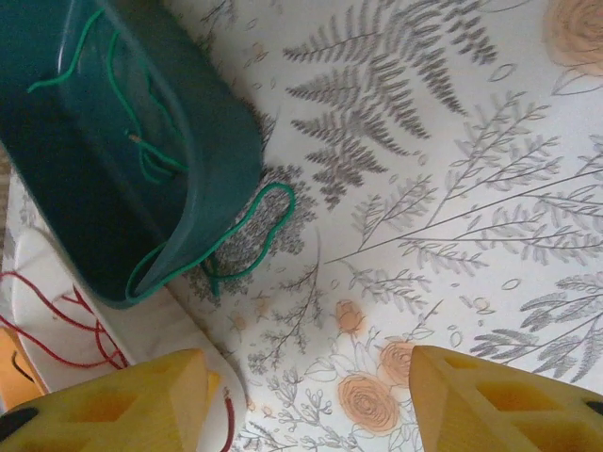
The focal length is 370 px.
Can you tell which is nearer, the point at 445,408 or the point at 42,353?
the point at 445,408

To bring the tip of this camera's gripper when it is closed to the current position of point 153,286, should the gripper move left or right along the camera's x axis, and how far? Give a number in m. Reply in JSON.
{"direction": "left", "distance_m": 0.085}

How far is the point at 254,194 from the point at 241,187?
2.5 centimetres

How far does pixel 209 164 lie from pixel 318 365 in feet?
0.477

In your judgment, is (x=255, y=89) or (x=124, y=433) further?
(x=255, y=89)

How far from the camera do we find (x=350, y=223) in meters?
0.200

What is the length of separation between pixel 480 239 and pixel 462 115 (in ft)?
0.183

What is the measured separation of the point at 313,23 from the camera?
0.611 feet

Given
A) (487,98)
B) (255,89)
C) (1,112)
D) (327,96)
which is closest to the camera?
(487,98)

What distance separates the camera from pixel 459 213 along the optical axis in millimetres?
168

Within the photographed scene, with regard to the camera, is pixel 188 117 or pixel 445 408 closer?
pixel 445 408

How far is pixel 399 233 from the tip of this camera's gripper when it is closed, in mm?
108

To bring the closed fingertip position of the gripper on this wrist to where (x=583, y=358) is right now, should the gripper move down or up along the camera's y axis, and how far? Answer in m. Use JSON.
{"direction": "down", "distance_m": 0.020}

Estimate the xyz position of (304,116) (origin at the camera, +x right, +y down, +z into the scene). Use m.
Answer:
(0.000, -0.060, 0.201)

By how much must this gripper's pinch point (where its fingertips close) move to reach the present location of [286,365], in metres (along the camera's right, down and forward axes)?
(-0.013, 0.060, 0.158)

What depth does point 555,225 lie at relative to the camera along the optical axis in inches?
5.82

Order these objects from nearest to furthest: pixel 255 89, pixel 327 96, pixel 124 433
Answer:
1. pixel 124 433
2. pixel 327 96
3. pixel 255 89

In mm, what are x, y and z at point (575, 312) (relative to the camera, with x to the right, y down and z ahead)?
(112, 36, 151)

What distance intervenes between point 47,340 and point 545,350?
1.347 ft

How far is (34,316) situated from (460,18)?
423 millimetres

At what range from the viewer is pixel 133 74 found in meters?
0.265

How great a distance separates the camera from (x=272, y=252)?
236 mm

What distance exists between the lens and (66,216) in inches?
10.47

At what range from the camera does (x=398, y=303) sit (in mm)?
195

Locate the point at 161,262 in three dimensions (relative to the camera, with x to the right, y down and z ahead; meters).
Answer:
(-0.073, 0.019, 0.189)

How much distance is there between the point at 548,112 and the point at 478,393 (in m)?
0.122

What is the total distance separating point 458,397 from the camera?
0.218 ft
